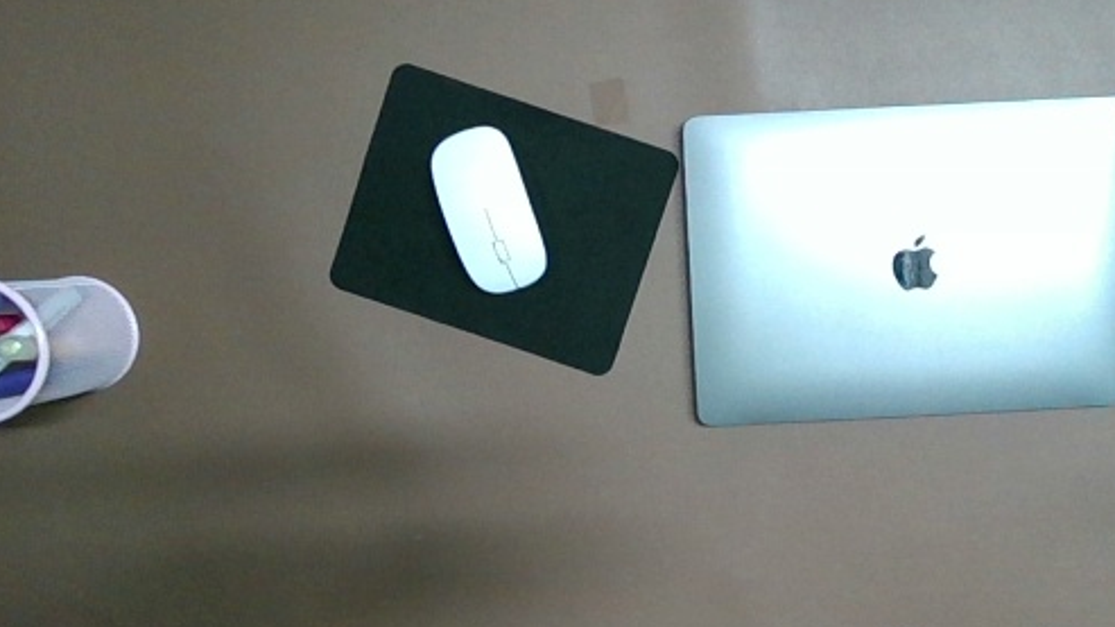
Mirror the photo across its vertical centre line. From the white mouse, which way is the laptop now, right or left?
Left
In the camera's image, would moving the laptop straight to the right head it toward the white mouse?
No
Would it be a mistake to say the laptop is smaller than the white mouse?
Yes
